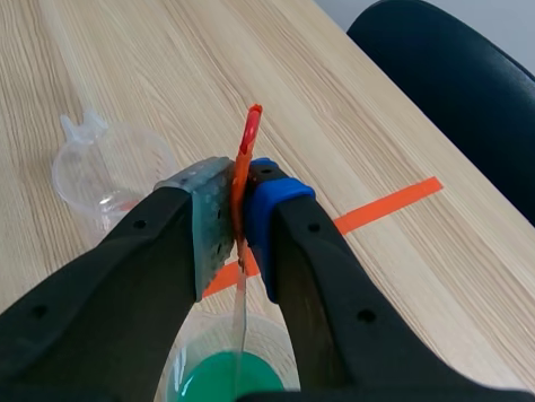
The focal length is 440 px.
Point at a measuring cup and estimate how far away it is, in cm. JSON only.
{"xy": [107, 167], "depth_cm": 41.7}
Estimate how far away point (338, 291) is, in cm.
7.1
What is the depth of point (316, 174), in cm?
48.8
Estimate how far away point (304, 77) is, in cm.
59.1
